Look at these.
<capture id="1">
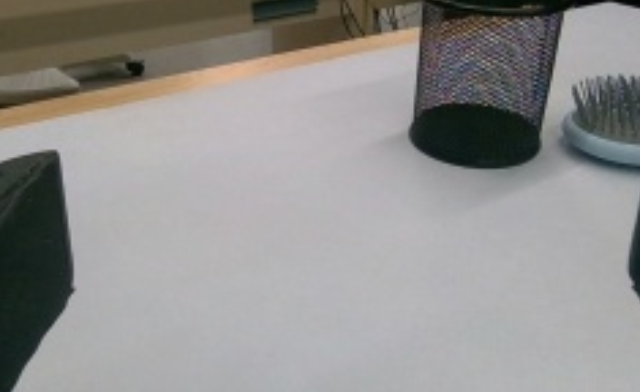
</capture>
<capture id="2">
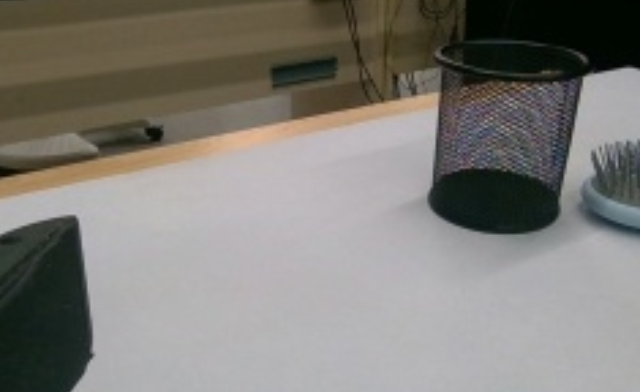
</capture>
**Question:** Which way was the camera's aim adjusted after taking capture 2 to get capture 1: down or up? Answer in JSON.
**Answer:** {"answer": "down"}

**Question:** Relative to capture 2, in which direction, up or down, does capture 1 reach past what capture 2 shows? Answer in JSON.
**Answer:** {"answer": "down"}

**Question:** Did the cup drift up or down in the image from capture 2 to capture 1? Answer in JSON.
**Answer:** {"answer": "up"}

